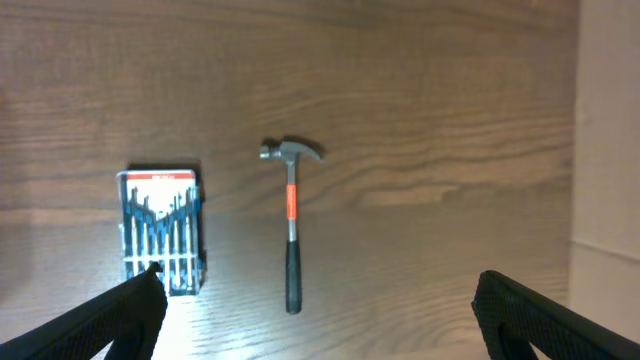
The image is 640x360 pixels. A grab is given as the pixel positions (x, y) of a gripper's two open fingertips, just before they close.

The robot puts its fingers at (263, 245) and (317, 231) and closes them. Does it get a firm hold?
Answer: Yes

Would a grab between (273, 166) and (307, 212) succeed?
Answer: No

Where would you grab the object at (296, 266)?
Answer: [[276, 232], [305, 226]]

